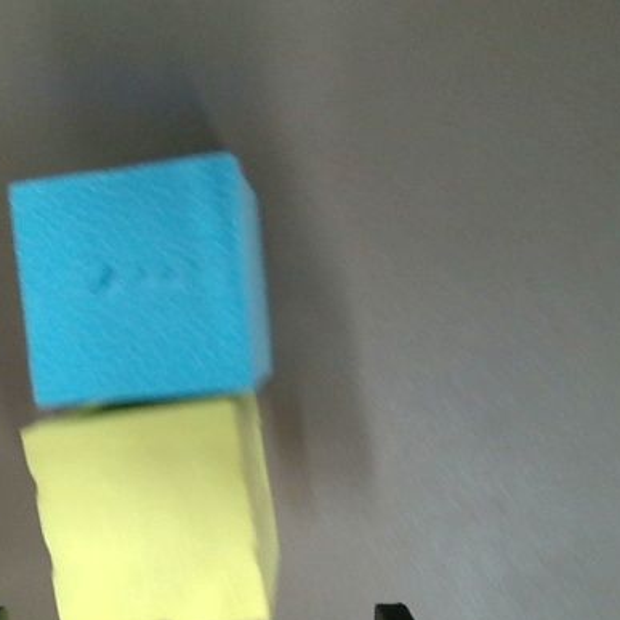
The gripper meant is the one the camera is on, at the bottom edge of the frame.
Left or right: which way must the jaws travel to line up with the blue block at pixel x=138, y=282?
Left
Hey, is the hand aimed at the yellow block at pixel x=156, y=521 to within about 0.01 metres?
No
